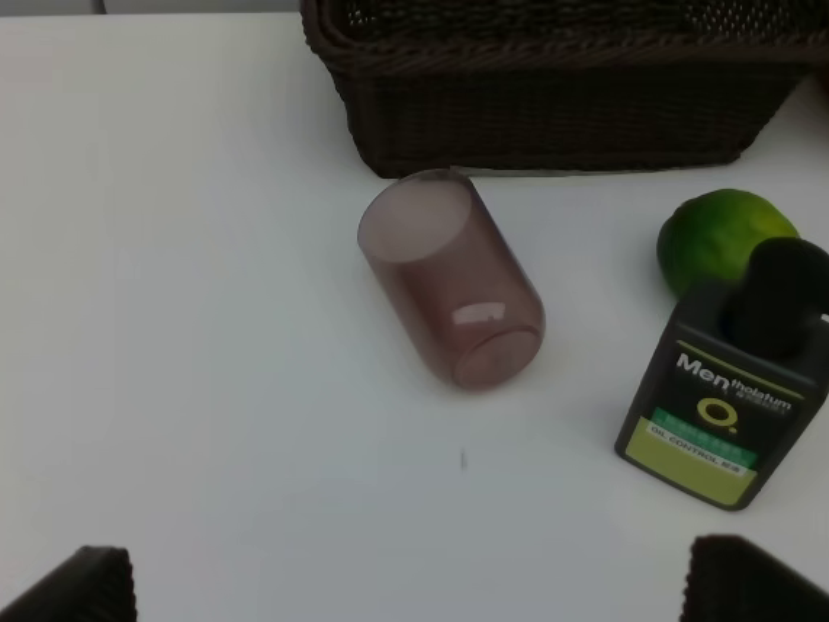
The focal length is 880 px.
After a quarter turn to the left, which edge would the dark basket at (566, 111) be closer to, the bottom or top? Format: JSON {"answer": "top"}
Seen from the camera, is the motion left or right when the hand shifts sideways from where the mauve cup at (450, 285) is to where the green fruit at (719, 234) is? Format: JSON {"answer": "right"}
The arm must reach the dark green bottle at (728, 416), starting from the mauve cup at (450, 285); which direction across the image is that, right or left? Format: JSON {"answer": "right"}
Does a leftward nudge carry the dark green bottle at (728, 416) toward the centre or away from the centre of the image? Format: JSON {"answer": "toward the centre"}
